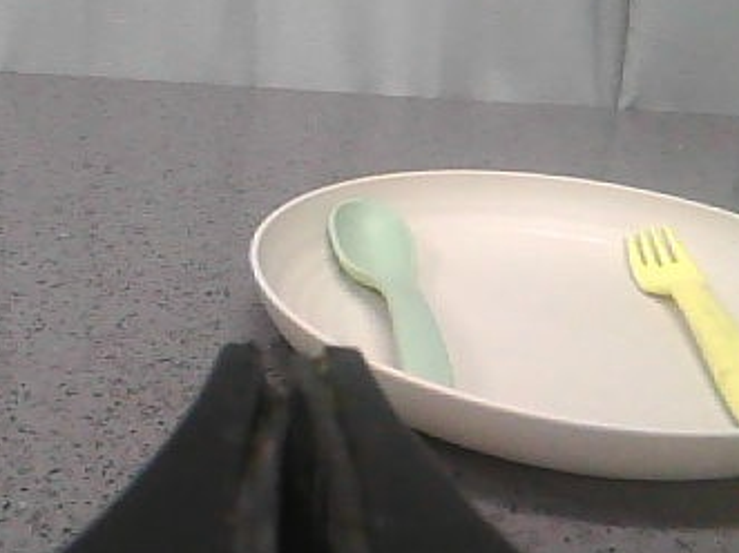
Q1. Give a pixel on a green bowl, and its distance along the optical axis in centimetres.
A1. green bowl not visible

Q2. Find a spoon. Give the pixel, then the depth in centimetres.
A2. (x=387, y=282), 41 centimeters

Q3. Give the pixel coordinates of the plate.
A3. (x=572, y=433)

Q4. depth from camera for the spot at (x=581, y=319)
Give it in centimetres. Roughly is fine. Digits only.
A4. 42

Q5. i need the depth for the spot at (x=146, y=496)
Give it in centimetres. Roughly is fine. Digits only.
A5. 9

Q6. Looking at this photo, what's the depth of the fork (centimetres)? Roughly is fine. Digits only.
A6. 39

